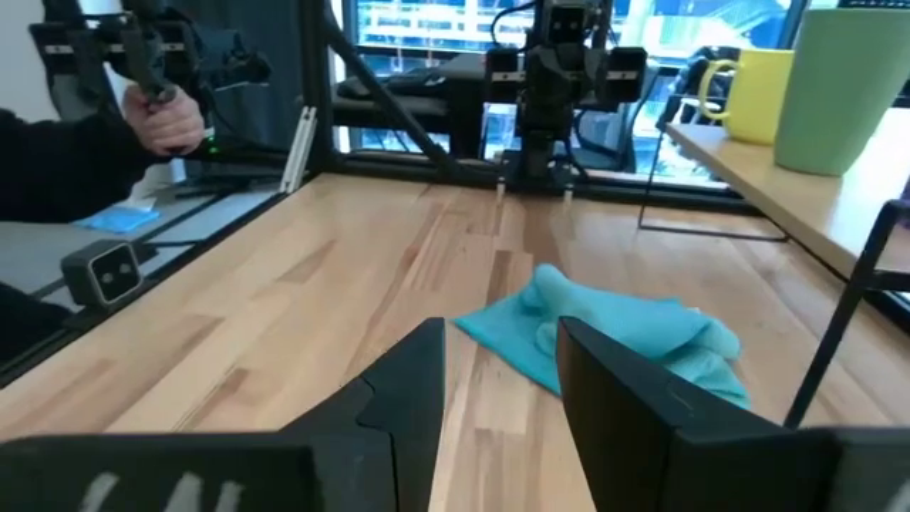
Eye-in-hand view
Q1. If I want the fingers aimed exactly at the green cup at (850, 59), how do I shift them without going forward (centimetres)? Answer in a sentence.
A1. For the TCP to aim directly at the green cup at (850, 59), the required in-plane correction is 28.0 cm right and 7.5 cm up.

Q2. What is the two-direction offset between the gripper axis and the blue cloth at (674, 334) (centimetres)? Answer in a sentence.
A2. To center the blue cloth at (674, 334) on the tool axis, the gripper moves 14.2 cm right and 11.3 cm down.

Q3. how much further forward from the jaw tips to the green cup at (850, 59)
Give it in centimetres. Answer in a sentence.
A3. Along the gripper's pointing direction, the green cup at (850, 59) lies ahead of the fingertips by 27.8 cm.

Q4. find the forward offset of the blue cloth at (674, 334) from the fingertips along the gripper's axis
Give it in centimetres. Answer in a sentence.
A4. The blue cloth at (674, 334) lies ahead of the gripper tips, along the gripper axis, by 19.5 cm.

